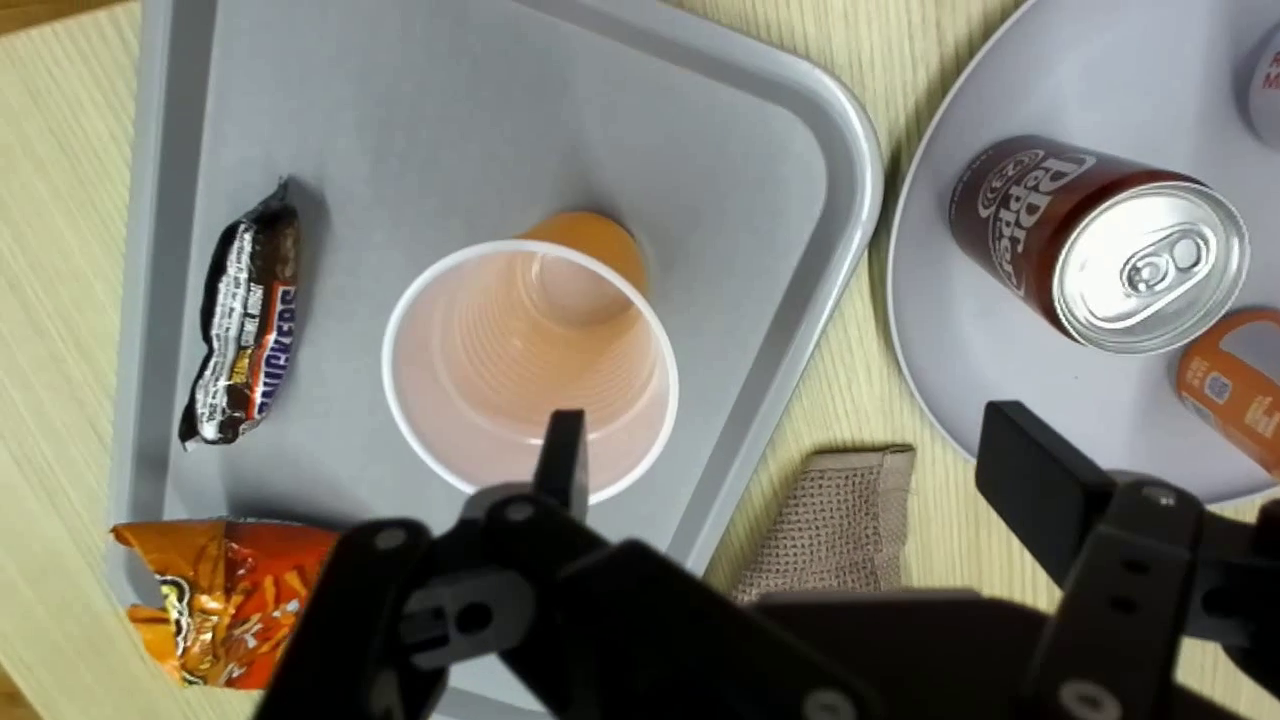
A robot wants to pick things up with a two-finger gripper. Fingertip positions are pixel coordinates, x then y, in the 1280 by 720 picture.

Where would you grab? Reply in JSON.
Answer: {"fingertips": [[179, 322], [342, 359]]}

